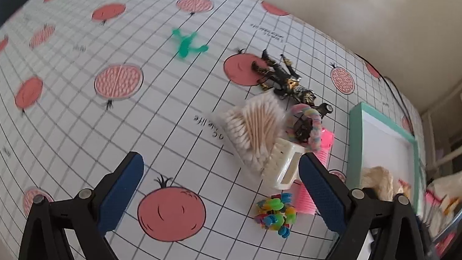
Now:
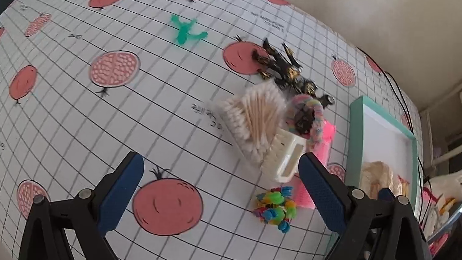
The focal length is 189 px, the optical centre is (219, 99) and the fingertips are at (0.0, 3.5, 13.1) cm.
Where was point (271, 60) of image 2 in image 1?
[270, 71]
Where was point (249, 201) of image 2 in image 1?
[250, 208]
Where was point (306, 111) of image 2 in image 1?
[305, 120]
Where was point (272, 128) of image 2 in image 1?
[271, 138]
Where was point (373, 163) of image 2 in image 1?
[373, 168]
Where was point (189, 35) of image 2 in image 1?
[190, 48]
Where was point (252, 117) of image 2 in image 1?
[252, 127]
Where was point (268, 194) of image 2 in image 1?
[268, 201]
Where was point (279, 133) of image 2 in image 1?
[278, 142]
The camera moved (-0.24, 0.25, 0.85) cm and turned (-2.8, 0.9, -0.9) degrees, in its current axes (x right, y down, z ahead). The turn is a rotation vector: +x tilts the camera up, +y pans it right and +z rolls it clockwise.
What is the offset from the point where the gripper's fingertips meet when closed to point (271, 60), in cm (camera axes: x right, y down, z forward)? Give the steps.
Same point in image 1: (270, 71)
Lens distortion: small
Corrected for the turn = (270, 71) rotated by (2.8, -0.9, 0.9) degrees = (268, 62)
Disparity in x = 268 - 271 = -3 px, too small to triangulate
Depth by eye ≈ 24.4 cm
Right of the camera ≈ 6.9 cm
Down from the camera ≈ -5.2 cm
From the fingertips = (right, down, depth) - fingertips = (6.9, -5.2, 24.4) - (0.0, 3.5, 13.1) = (6.9, -8.7, 11.3) cm
Between the fingers? no
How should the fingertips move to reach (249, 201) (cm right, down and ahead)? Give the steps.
Same point in image 1: (250, 208)
Lens distortion: too large to triangulate
Depth by eye ≈ 17.8 cm
Right of the camera ≈ 3.1 cm
Down from the camera ≈ 10.8 cm
From the fingertips = (right, down, depth) - fingertips = (3.1, 10.8, 17.8) - (0.0, 3.5, 13.1) = (3.1, 7.3, 4.7) cm
Between the fingers? no
